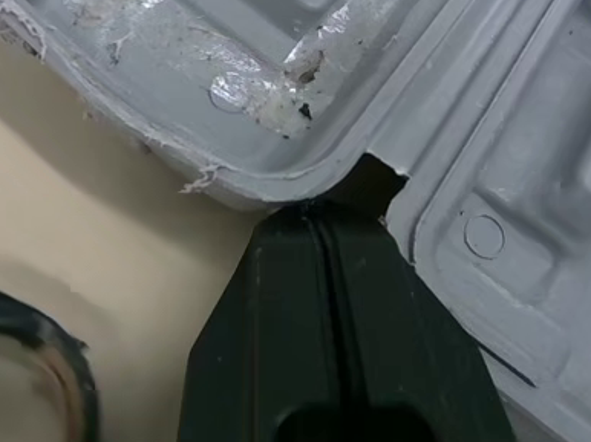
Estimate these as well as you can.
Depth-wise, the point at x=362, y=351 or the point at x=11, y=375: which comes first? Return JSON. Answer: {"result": "point at x=362, y=351"}
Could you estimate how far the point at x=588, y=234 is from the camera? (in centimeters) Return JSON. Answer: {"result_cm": 10.7}
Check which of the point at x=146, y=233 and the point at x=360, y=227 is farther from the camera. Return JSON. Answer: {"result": "point at x=146, y=233"}
